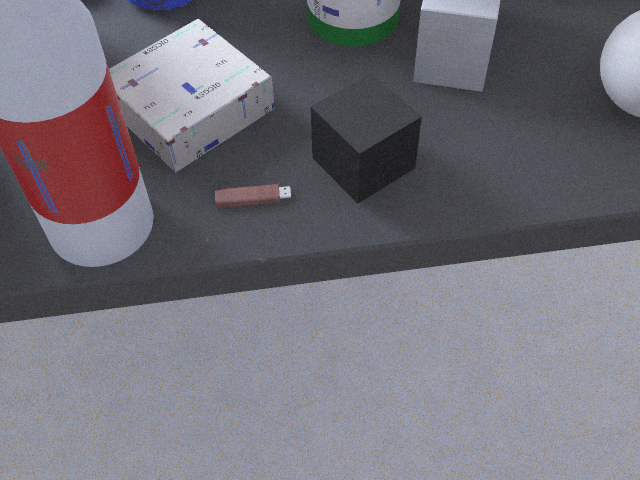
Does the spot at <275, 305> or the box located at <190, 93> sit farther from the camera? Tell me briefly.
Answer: The spot at <275, 305>, I'd say.
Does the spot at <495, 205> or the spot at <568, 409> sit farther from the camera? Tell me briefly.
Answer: The spot at <568, 409>, I'd say.
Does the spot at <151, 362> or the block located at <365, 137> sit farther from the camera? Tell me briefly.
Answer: The spot at <151, 362>, I'd say.
